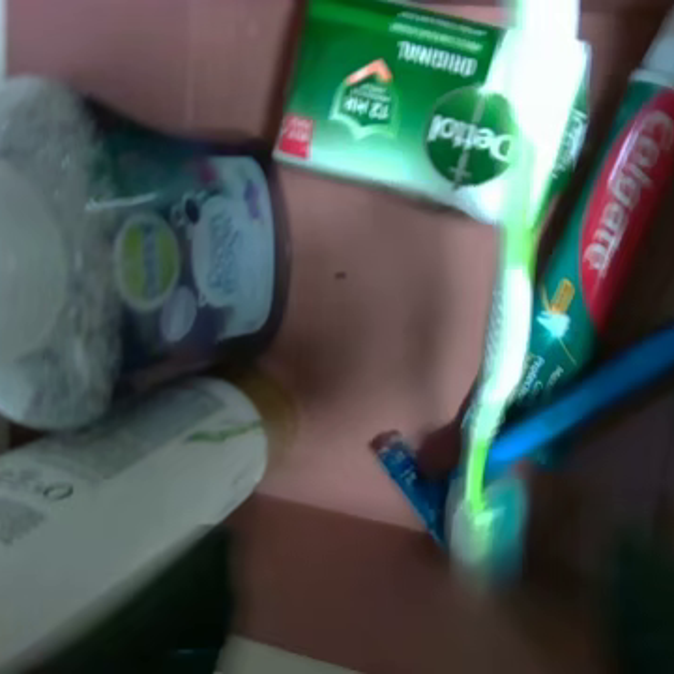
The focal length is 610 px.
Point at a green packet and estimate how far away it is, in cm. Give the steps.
Location: (399, 118)
Endpoints: (294, 74), (517, 131)
Span in pixels = √((517 - 294)² + (131 - 74)²) = 230 px
True span ≈ 7.2 cm
Distance from the camera = focal length · true span / span in pixels = 610 · 7.2 / 230 = 19.1 cm
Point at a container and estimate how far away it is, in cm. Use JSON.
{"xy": [362, 607], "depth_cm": 18.8}
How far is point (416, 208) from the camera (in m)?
0.213
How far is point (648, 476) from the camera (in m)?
0.208
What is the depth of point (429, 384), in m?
0.223
